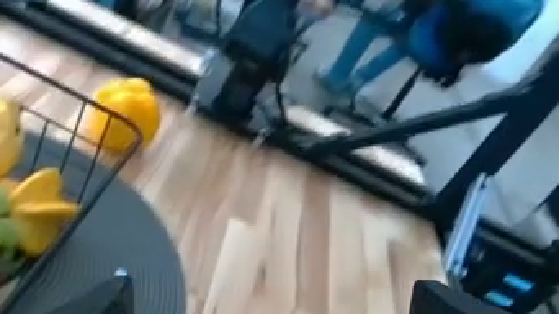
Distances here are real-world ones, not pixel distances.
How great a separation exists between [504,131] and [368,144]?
0.185 m

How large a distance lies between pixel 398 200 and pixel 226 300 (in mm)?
410

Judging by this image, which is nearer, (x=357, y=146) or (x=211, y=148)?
(x=211, y=148)

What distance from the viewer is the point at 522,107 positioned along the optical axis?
75.4cm

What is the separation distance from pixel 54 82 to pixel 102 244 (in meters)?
0.251

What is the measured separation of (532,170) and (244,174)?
287.5cm

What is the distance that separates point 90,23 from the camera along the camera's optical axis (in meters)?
0.813

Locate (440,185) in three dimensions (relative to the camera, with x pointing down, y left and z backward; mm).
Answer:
(49, -258, -878)

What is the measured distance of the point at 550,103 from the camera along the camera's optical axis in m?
0.746

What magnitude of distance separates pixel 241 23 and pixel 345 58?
9.485 feet

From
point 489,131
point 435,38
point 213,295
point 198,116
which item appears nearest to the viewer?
point 213,295

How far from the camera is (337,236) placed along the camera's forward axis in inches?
27.50

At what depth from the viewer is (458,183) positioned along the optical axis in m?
0.817

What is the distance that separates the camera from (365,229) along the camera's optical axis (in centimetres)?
74.3

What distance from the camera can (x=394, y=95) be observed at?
348.8 cm

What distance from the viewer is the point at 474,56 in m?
2.862

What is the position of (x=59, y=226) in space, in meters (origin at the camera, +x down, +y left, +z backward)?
(0.059, 0.187, -0.433)

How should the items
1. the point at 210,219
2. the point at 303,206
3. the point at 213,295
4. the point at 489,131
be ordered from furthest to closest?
the point at 489,131 → the point at 303,206 → the point at 210,219 → the point at 213,295

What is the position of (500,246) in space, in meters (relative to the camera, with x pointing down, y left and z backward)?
(0.144, -0.351, -0.862)

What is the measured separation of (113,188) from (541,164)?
3285 mm

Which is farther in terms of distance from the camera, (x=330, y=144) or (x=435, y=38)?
(x=435, y=38)

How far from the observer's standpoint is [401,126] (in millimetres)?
783

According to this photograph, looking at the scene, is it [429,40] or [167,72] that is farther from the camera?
[429,40]
